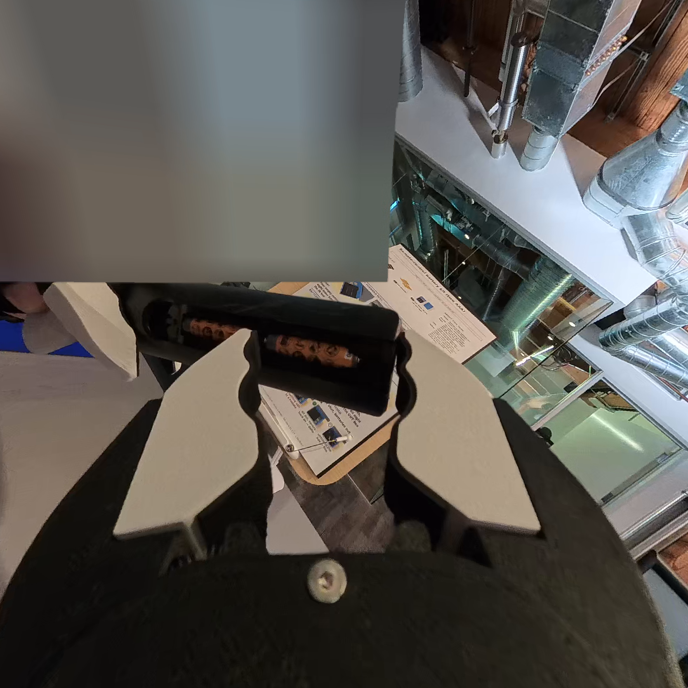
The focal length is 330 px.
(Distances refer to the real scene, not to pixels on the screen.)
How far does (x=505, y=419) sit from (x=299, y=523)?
2.065 feet

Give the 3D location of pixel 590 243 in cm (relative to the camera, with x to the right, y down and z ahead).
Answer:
(180.7, -73.7, 253.8)

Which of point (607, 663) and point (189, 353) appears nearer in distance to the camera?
point (607, 663)

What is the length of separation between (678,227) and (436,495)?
3.303 meters

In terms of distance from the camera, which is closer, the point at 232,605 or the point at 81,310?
the point at 232,605

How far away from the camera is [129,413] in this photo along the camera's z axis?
483 millimetres

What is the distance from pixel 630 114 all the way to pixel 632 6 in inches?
47.43

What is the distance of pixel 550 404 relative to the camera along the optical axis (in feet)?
12.445

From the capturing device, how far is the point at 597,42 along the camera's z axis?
168.7 centimetres

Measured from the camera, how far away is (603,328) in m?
3.326

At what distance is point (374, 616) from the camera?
1.81 inches

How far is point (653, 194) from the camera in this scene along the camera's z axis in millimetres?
2137

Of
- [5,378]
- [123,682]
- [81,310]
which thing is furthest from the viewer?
[5,378]

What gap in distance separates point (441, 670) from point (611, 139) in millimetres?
3646

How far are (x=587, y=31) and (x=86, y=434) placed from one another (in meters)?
2.523

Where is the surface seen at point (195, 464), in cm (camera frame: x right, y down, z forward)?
(-3.3, 2.6, 7.1)

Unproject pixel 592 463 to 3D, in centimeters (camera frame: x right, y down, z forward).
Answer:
(259.6, 126.2, 359.1)

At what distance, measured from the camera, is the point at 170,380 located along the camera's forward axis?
615 millimetres

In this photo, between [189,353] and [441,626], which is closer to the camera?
[441,626]

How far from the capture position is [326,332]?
0.450 feet

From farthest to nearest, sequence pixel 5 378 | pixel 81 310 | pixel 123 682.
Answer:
pixel 5 378 → pixel 81 310 → pixel 123 682

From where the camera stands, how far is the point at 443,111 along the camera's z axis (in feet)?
9.974
